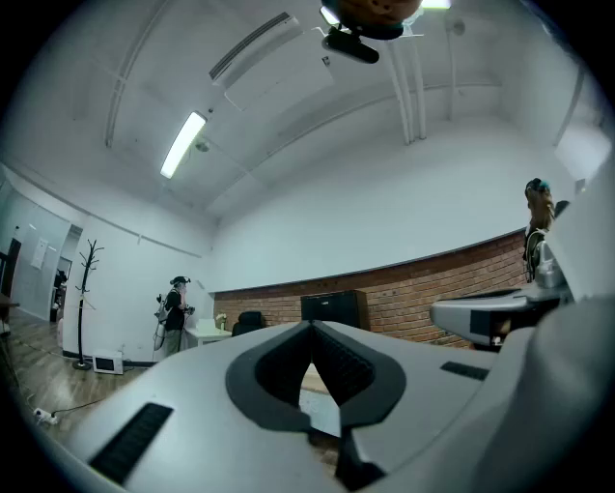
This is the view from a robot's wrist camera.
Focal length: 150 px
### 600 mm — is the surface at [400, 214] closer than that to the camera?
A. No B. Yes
A.

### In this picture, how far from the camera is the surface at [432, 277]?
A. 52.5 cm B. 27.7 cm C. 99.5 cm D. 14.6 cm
C.

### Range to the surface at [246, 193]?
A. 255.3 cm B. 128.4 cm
A.

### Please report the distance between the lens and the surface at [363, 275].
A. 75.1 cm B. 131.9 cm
B.

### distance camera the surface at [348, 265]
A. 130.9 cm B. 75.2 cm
A.

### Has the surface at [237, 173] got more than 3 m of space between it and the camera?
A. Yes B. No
B.

